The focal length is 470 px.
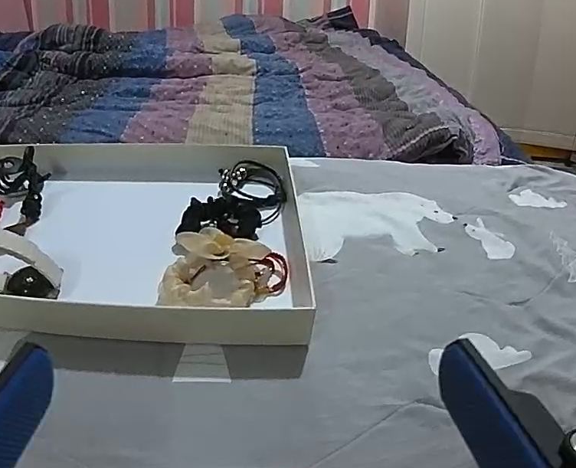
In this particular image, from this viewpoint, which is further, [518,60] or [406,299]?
[518,60]

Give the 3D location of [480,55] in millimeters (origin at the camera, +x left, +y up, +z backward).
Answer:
(-1052, 931, -2250)

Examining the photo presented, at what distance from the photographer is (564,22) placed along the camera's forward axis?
2.138 meters

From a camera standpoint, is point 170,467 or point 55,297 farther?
point 55,297

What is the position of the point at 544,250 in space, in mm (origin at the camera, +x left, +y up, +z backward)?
(-255, -19, -419)

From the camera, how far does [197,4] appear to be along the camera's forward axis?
2.575m

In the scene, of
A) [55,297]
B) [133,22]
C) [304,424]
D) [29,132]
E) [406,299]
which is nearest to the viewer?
[304,424]

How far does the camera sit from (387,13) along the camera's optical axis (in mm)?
2438

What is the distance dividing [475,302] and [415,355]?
0.269 feet

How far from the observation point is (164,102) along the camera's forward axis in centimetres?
130.8

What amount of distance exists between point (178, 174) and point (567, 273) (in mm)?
403

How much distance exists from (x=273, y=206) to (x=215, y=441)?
0.833ft

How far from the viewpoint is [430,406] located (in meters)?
0.274

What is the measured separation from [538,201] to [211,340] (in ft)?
1.357

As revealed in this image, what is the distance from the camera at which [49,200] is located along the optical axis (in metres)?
0.430

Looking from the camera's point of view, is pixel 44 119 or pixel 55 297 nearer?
pixel 55 297

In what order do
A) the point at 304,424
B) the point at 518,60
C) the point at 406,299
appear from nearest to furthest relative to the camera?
the point at 304,424 → the point at 406,299 → the point at 518,60

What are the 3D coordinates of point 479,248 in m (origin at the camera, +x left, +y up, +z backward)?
(-0.178, -0.015, -0.414)

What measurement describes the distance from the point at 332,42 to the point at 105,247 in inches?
79.69

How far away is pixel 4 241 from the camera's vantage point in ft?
1.052

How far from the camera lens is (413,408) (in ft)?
0.895

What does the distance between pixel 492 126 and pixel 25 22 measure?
8.865 feet

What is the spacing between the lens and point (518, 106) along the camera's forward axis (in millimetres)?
2422
